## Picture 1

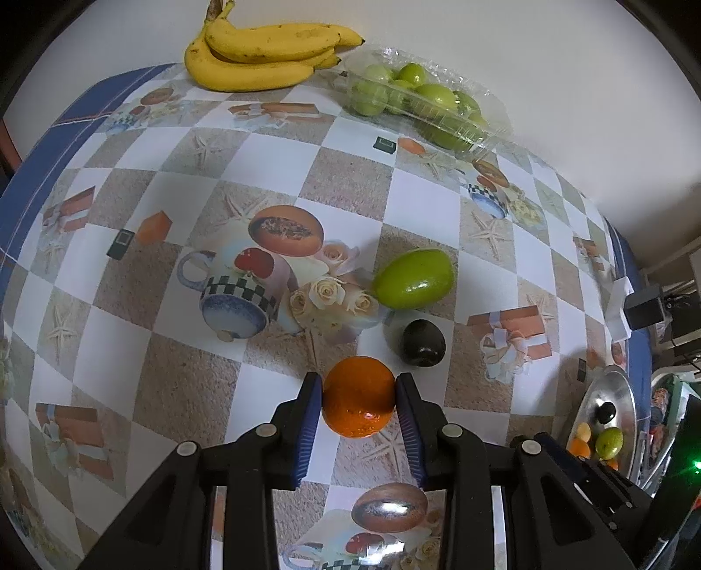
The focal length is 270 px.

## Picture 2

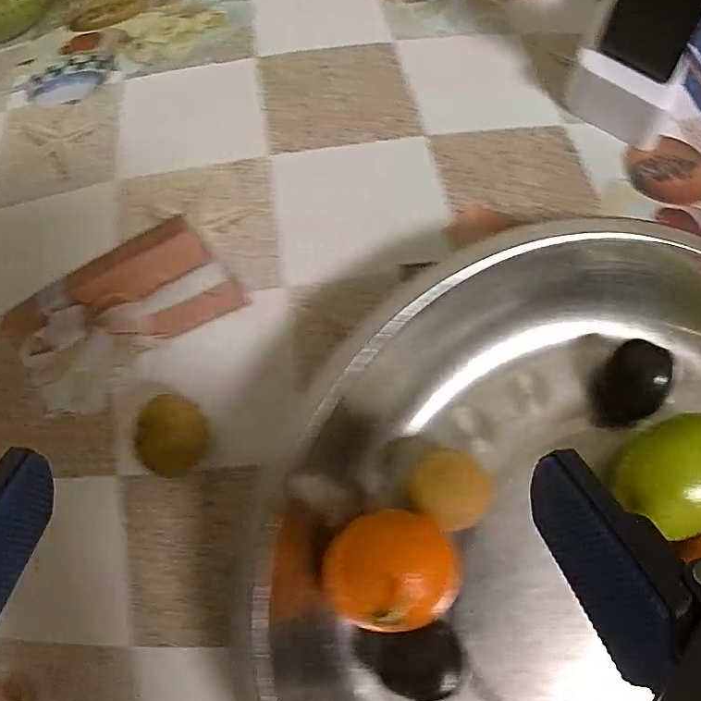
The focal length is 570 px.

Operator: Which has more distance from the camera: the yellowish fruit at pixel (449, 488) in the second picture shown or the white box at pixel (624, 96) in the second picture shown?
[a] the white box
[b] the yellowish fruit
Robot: [a]
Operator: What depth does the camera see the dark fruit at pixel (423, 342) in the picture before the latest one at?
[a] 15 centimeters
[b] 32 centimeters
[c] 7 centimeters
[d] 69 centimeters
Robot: [a]
